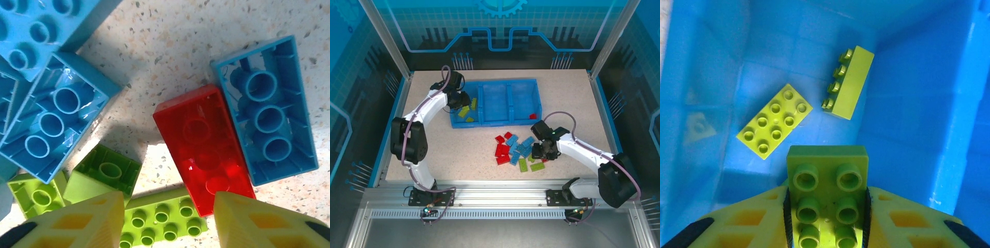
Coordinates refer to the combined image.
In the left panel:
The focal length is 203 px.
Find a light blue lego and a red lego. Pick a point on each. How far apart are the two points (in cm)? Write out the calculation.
Light blue lego: at (268, 110), depth ≈ 9.8 cm
Red lego: at (204, 150), depth ≈ 9.9 cm
Gap in the image plane ≈ 3.7 cm
Depth gap = 9.9 − 9.8 = 0.1 cm
Straight-line distance = √(gap in the image plane² + depth gap²) = √(3.7² + 0.1²) = 3.7 cm
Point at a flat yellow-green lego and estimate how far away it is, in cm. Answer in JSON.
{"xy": [164, 223], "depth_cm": 13.5}
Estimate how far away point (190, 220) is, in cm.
13.2
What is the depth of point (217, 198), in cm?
8.7
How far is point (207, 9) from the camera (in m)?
0.097
